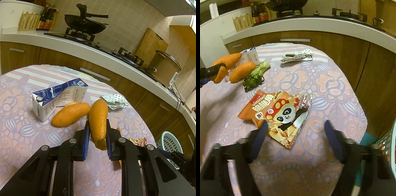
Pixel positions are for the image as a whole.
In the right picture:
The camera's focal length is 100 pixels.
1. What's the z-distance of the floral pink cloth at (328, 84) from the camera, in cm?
19 cm
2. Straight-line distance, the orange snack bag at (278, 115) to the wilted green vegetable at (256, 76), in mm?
115 mm
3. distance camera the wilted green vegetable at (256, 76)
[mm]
203 mm
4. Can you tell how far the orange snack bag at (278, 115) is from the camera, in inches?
6 in
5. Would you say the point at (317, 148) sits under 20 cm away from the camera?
Yes
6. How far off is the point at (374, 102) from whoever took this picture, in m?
0.39 m
